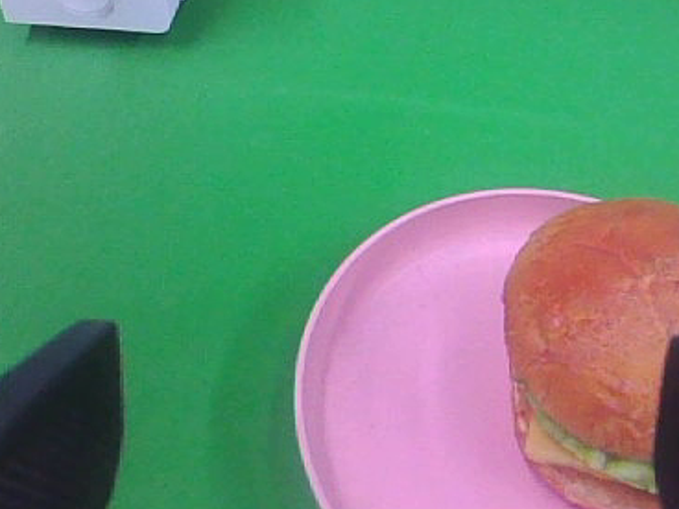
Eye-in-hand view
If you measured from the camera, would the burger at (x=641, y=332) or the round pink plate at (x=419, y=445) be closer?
the burger
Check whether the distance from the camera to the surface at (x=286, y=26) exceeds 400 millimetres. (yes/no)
yes
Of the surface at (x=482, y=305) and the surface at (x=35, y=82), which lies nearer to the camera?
the surface at (x=482, y=305)
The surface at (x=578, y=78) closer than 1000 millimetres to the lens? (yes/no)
yes
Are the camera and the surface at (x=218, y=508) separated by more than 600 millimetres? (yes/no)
no
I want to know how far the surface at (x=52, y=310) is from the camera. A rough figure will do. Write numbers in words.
four hundred twenty-five millimetres
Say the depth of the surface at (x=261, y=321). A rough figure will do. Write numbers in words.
four hundred twenty-two millimetres
